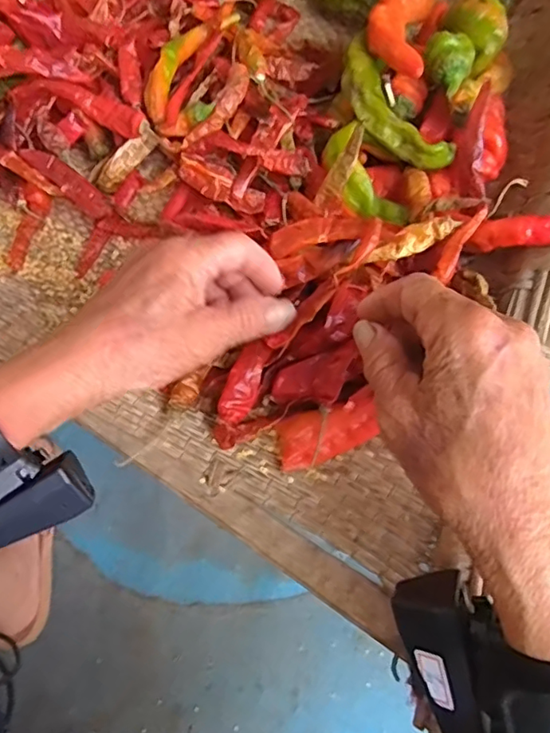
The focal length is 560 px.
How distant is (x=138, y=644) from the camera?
2.186ft

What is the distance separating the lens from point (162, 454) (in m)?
0.337

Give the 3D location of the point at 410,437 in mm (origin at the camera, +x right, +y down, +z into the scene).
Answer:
(53, 28, 218)

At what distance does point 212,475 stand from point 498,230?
22.3 centimetres

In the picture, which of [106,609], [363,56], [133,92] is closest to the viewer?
[363,56]

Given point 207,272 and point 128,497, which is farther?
point 128,497

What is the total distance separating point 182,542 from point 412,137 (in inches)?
20.89

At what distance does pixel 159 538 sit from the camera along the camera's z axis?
27.53 inches

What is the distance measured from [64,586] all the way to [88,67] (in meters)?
0.572

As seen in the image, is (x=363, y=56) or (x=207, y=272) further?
(x=363, y=56)

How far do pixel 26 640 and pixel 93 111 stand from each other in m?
0.579

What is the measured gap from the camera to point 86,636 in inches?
26.38

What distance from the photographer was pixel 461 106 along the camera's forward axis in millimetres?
365

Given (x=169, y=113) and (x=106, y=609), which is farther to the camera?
(x=106, y=609)

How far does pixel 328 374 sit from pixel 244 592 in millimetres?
460

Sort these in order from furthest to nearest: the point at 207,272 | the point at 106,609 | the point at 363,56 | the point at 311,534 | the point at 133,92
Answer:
1. the point at 106,609
2. the point at 133,92
3. the point at 363,56
4. the point at 311,534
5. the point at 207,272

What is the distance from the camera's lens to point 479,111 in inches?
13.76

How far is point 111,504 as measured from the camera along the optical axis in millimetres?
727

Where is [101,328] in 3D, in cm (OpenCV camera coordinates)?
(-8.1, -1.8, 25.8)

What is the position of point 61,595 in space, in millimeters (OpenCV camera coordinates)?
(-260, 279, 678)

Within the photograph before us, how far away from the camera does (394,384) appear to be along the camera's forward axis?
23.4cm

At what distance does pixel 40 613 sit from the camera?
65.5cm

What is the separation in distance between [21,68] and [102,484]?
500 mm
